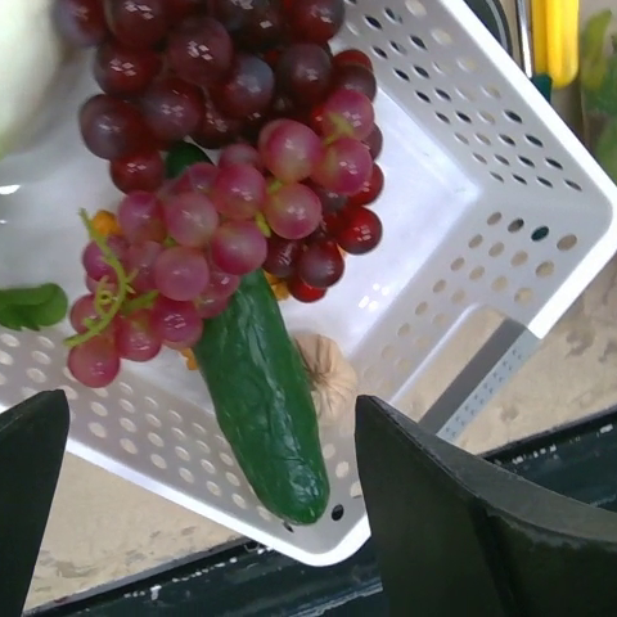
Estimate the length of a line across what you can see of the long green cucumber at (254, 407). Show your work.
Real size ≈ 4.2 cm
Opposite edges: (217, 421), (310, 387)
Size in pixels = √((310 - 217)² + (421 - 387)²) = 99 px
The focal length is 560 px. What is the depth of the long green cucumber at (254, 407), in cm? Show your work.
Depth = focal length × real size / size in pixels = 560 × 4.2 / 99 = 23.8 cm
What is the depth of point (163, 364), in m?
0.291
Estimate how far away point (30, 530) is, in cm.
12.0
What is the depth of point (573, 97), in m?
0.284
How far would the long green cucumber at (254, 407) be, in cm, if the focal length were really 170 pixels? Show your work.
Depth = focal length × real size / size in pixels = 170 × 4.2 / 99 = 7.2 cm
